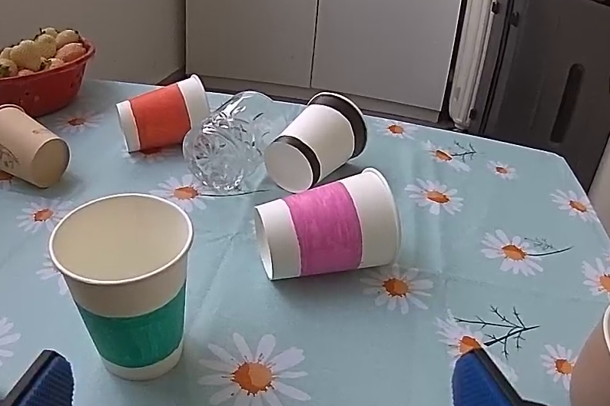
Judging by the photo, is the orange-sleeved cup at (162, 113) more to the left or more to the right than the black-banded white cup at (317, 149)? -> Left
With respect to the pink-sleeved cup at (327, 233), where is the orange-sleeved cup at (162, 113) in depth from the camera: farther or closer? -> Farther
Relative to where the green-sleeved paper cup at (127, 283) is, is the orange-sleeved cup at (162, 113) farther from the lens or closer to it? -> Farther
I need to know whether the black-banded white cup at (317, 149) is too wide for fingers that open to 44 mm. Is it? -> Yes
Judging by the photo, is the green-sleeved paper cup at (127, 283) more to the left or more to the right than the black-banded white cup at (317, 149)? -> Left
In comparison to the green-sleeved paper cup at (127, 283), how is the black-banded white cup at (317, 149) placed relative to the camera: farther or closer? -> Farther
